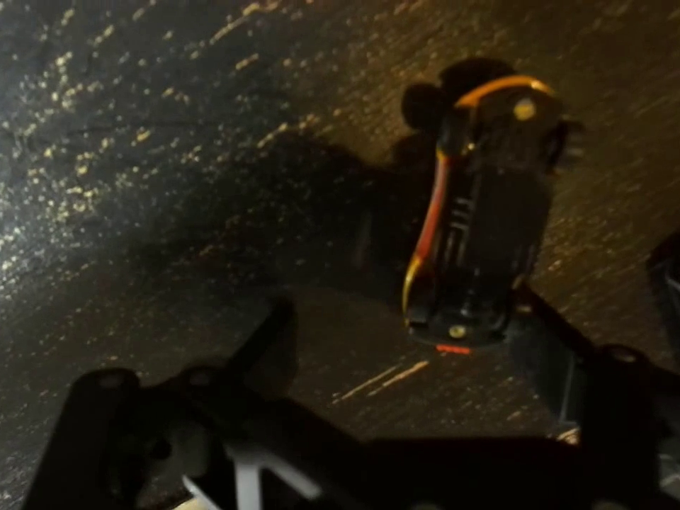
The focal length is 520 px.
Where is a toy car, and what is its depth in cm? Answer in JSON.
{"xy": [484, 219], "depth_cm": 12.9}
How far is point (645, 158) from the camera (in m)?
0.146
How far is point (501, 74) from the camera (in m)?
0.129
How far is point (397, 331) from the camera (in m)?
0.163
